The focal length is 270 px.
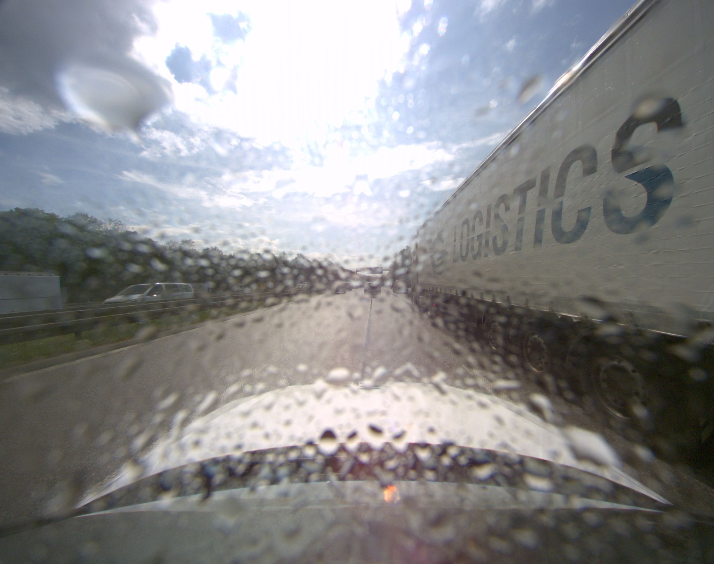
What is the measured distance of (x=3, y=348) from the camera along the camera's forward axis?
18.0 feet

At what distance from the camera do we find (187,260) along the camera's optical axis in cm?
7992

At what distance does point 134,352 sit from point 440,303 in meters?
9.08

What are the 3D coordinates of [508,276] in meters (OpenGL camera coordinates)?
(2.46, 0.07, -4.46)

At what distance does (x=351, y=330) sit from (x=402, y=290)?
27.5 m

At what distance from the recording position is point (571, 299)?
315cm

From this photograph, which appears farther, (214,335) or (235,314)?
(235,314)

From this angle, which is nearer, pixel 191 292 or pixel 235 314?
pixel 235 314

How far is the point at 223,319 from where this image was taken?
12110 millimetres

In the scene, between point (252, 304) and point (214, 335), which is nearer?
point (214, 335)

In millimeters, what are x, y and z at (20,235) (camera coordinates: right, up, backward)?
(-40354, 5235, -31590)

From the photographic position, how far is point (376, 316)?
11869 millimetres

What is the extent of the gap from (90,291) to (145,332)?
16.7 metres

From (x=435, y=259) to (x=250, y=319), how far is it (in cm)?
797

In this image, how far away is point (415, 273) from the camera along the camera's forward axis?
13.9 m

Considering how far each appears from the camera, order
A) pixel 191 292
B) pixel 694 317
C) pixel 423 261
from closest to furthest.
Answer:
pixel 694 317, pixel 423 261, pixel 191 292

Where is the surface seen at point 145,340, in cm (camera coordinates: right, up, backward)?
(-669, -184, -824)

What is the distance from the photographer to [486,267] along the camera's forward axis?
534 cm

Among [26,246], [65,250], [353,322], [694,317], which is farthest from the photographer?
[65,250]

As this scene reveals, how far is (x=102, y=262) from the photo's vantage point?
36112mm

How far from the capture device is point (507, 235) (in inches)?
178

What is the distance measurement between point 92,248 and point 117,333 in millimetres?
40455

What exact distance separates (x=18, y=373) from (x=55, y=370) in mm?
1094
